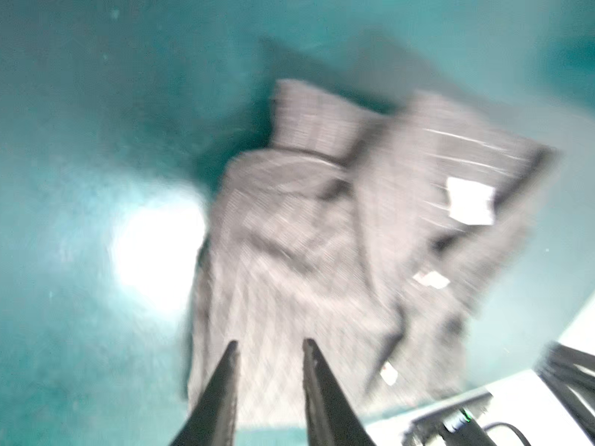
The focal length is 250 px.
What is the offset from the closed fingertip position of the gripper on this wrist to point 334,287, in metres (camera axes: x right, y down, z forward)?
(0.032, -0.014, 0.058)

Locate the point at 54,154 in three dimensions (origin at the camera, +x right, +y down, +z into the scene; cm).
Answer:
(-10.2, -2.7, 9.4)

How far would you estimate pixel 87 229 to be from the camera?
0.363ft

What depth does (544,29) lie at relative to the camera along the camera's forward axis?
0.183 meters

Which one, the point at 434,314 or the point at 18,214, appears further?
the point at 434,314

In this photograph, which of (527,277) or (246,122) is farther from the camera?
(527,277)

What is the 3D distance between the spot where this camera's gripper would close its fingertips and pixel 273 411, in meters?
0.105

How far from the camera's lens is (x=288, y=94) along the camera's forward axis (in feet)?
0.356

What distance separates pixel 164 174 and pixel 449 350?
0.269 metres

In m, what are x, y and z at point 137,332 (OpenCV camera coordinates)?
(-0.099, 0.063, 0.145)

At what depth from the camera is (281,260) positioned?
13.4cm

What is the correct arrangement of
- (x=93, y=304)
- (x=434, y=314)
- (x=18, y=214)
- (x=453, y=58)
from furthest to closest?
(x=434, y=314) → (x=453, y=58) → (x=93, y=304) → (x=18, y=214)

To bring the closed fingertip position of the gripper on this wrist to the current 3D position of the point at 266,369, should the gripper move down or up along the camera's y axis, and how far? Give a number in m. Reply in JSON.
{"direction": "down", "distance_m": 0.036}

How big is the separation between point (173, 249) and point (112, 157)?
0.053 meters

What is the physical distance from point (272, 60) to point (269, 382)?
6.82 inches

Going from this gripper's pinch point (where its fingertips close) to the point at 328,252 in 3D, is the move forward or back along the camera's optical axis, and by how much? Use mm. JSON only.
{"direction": "forward", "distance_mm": 47}

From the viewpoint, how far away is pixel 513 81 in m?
0.190

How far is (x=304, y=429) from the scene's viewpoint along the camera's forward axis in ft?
0.922

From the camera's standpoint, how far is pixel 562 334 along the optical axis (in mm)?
536

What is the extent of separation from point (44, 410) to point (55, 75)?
18.2 cm

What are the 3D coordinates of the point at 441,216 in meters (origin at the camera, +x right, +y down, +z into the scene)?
(0.085, -0.003, 0.158)

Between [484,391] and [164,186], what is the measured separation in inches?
24.36

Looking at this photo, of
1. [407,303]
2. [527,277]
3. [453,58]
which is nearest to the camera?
[453,58]

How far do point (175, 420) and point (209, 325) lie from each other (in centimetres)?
11.9

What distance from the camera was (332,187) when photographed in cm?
12.6

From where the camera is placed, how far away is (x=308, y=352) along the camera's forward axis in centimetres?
8.9

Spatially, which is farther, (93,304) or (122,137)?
(93,304)
